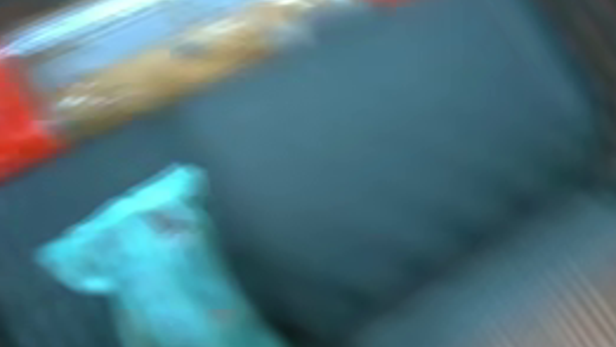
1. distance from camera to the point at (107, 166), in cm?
46.0
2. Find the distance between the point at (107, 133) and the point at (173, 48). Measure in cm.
6.4
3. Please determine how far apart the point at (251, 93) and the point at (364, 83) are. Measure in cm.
6.6
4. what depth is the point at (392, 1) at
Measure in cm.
48.2
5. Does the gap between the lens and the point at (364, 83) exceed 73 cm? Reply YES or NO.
NO
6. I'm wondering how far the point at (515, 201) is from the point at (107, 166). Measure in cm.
23.2
